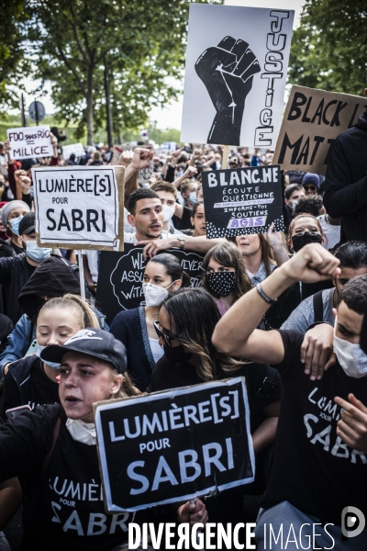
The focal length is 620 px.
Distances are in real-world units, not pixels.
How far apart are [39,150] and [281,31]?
23.6 feet

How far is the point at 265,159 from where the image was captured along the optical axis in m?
19.9

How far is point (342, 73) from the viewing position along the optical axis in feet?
66.4

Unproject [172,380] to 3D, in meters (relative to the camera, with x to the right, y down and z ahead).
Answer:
(-0.07, 0.60, 3.53)

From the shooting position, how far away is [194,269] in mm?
5207

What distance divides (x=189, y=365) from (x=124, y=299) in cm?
180

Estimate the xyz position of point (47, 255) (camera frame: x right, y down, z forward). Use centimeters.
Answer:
(-120, -17, 550)

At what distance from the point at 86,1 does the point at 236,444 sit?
26897 mm

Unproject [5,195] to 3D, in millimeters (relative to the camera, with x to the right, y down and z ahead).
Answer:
(-3456, -1555, 12070)

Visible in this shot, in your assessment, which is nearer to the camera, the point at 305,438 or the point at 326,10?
the point at 305,438

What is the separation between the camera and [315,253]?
2.45 metres

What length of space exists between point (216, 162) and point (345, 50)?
725cm

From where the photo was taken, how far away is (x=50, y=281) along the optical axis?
4.48 meters

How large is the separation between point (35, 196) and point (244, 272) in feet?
5.57

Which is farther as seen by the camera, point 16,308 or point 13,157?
point 13,157

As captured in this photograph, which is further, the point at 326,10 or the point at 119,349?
the point at 326,10

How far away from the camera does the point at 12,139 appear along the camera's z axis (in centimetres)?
1176

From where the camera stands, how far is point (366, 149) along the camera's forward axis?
432 centimetres

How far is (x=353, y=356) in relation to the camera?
2.68m

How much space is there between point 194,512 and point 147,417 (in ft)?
1.62

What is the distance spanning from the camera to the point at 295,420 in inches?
115

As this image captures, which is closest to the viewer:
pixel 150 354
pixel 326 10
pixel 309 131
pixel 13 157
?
pixel 150 354

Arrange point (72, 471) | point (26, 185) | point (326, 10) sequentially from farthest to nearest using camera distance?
point (326, 10), point (26, 185), point (72, 471)
